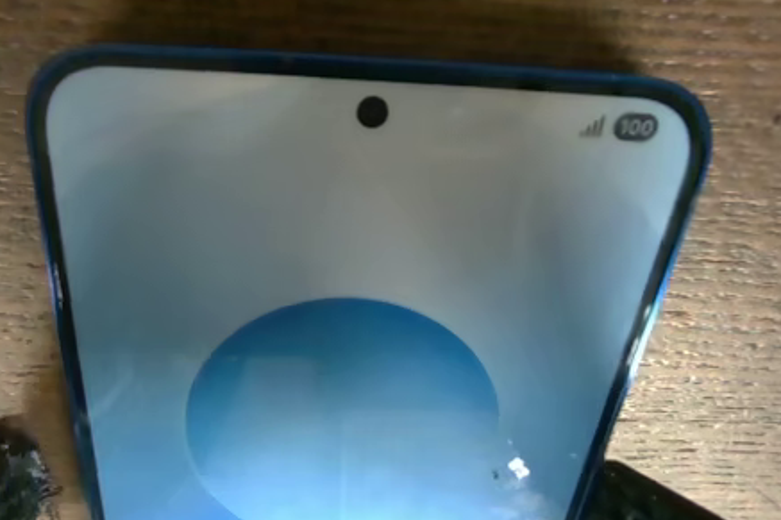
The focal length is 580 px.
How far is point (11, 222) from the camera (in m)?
0.08
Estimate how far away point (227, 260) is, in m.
0.07
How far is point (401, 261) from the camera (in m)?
0.07
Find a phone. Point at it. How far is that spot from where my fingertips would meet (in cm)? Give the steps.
Where the fingertips would meet: pixel (314, 486), depth ≈ 9.5 cm
Phone: pixel (356, 265), depth ≈ 7.2 cm
Ahead = object depth - fingertip depth = 7.2 - 9.5 = -2.3 cm
Right of the fingertips ≈ 0.5 cm
Down from the fingertips ≈ -3.6 cm
Straight-line distance = sqrt(ahead^2 + right^2 + down^2) = sqrt((-2.3)^2 + 0.5^2 + (-3.6)^2) = 4.3 cm
